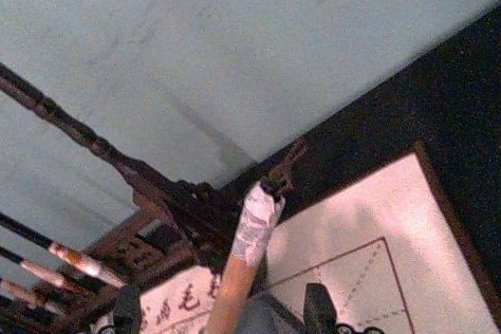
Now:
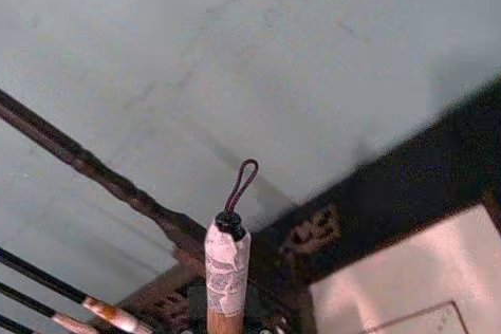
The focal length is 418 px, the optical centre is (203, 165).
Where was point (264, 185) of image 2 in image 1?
[225, 142]
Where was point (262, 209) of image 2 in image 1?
[223, 166]
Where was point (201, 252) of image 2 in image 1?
[159, 196]
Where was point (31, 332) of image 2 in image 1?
[0, 280]
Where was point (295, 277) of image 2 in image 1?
hidden
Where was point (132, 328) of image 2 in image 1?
[97, 272]
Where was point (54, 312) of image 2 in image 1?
[22, 259]
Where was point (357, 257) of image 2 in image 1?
[306, 205]
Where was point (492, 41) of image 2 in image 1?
[431, 5]
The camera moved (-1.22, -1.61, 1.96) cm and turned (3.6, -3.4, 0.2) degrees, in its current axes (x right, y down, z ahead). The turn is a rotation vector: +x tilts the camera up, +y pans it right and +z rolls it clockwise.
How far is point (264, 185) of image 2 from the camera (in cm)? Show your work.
In image 1: (225, 142)
Lens distortion: small
Corrected for the turn = (225, 142) rotated by (-3.6, 3.4, -0.2) degrees = (250, 168)
Shift in y = 168 - 185 = -17 px
Pixels from centre = 168 - 165 = 3 px
Depth = (focal length · move down - pixels from centre · move ahead) / shift = (418 · (-1.61) - 3 · 1.96) / (-17) = (-672.98 - 5.88) / (-17) = -678.86 / (-17) = 39.9 cm
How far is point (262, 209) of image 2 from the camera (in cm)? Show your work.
In image 1: (223, 166)
Lens distortion: small
Corrected for the turn = (223, 166) rotated by (-3.6, 3.4, -0.2) degrees = (248, 192)
Shift in y = 192 - 209 = -17 px
Pixels from centre = 192 - 165 = 27 px
Depth = (focal length · move down - pixels from centre · move ahead) / shift = (418 · (-1.61) - 27 · 1.96) / (-17) = (-672.98 - 52.92) / (-17) = -725.9 / (-17) = 42.7 cm
